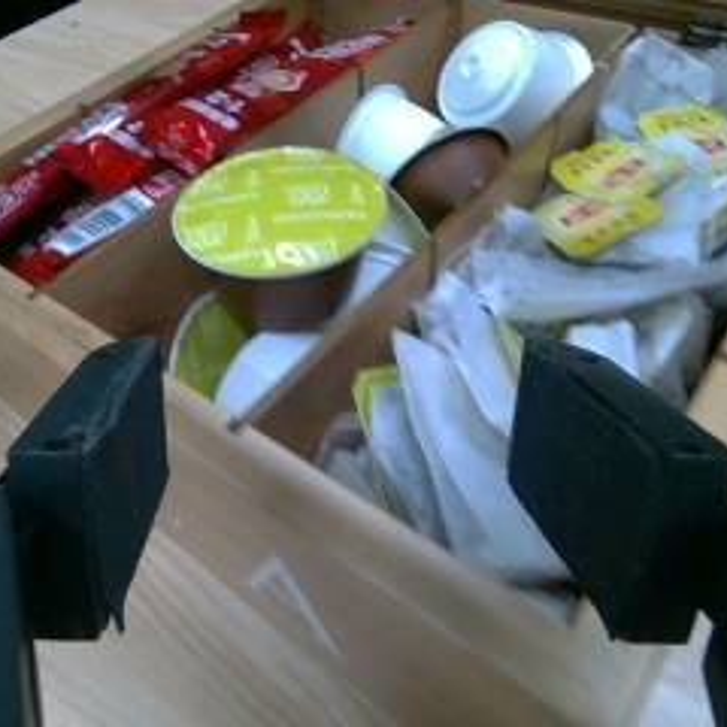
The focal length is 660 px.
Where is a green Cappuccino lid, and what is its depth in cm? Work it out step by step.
Pixel: (277, 216)
Edges: (174, 212), (383, 212)
Span in the image = 383 - 174 = 209 px
Physical span: about 5.3 cm
Depth = focal length * physical span / span in the image = 660 * 5.3 / 209 = 16.7 cm
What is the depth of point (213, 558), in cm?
17.6
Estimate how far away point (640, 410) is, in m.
0.073
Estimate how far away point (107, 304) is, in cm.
18.3
